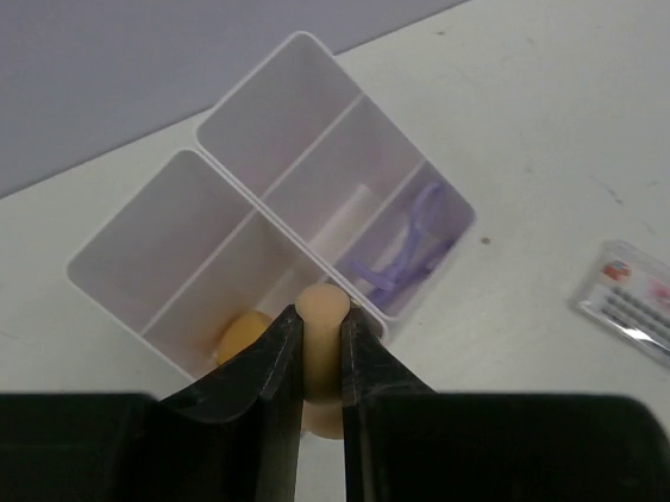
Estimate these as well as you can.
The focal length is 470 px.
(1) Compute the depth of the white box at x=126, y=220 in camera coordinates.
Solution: About 256 millimetres.
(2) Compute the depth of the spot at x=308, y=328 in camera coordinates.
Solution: About 127 millimetres.
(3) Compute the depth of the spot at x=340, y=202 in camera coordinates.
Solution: About 371 millimetres.
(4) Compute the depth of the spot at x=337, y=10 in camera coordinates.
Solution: About 392 millimetres.
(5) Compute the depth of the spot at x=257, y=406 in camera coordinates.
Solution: About 72 millimetres.
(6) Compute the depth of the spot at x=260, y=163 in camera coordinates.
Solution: About 324 millimetres.
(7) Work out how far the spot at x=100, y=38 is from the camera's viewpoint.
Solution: About 325 millimetres.
